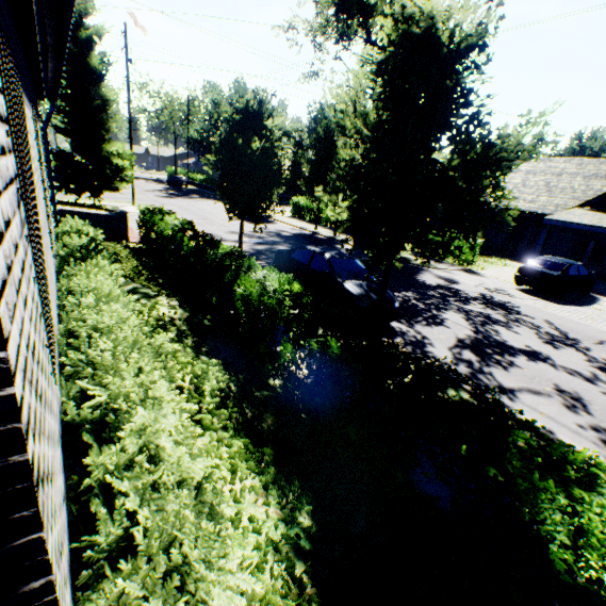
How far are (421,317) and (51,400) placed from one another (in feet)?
34.9

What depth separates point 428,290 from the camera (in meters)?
14.5

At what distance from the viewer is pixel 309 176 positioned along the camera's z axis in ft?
78.6

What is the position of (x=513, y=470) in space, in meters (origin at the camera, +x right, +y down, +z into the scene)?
(1.75, 1.39, 2.86)

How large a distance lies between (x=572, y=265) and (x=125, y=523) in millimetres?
19702

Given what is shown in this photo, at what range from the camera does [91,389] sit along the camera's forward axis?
2901 mm

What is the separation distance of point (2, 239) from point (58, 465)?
1.50 m

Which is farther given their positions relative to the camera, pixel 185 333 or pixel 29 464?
pixel 185 333

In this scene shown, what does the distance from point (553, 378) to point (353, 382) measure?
6701mm

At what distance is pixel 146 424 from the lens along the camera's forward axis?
2.72 m

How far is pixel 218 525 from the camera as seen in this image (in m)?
2.46

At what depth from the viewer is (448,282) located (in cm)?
1617

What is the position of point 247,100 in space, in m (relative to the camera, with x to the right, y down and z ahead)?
(-2.05, -7.38, 12.49)

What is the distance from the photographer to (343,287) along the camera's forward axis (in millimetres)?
9537

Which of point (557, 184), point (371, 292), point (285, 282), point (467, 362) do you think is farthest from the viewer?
point (557, 184)

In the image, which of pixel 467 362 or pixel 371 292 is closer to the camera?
pixel 467 362

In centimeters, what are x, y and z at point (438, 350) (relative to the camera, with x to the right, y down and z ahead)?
(353, 125, 903)

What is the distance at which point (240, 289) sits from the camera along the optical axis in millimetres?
6695

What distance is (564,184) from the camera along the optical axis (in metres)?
26.1

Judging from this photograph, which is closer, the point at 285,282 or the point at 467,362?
the point at 285,282

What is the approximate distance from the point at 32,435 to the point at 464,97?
800cm

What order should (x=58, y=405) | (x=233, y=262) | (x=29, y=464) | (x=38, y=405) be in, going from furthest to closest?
(x=233, y=262)
(x=58, y=405)
(x=38, y=405)
(x=29, y=464)

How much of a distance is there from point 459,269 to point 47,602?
20503 millimetres
